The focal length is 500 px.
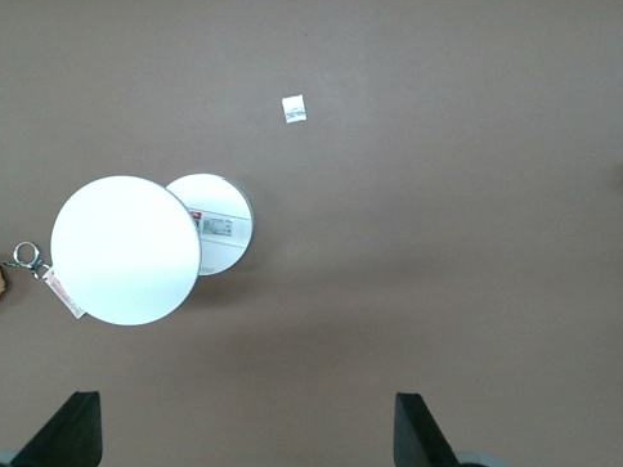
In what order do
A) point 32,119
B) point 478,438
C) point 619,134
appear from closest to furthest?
1. point 32,119
2. point 619,134
3. point 478,438

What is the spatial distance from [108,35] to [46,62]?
80mm

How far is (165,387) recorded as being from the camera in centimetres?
61.7

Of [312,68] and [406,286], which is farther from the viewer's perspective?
[406,286]

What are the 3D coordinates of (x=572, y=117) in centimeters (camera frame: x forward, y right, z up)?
(60.0, 30.7, 13.7)

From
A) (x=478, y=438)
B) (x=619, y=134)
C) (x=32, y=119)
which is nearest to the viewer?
(x=32, y=119)

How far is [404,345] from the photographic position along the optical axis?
2.050 ft

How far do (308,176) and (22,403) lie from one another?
45.7cm

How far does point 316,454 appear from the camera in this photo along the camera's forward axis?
637 mm

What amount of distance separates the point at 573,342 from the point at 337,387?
295mm

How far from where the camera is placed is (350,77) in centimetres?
58.1

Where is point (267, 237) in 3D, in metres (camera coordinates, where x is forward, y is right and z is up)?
(0.600, -0.054, -0.004)

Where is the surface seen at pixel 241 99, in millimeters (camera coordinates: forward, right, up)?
(578, -83, 157)

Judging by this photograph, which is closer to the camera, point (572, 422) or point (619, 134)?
point (619, 134)

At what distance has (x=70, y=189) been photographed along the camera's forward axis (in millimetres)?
580

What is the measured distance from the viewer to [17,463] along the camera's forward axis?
11.3 centimetres

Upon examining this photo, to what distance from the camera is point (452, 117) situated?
0.593 m

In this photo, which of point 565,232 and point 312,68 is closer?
point 312,68

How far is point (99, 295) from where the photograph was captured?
376 mm

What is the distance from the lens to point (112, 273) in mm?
374

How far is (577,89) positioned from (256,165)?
1.271 feet

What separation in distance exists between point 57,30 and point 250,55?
0.229m

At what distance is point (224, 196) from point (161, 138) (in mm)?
107
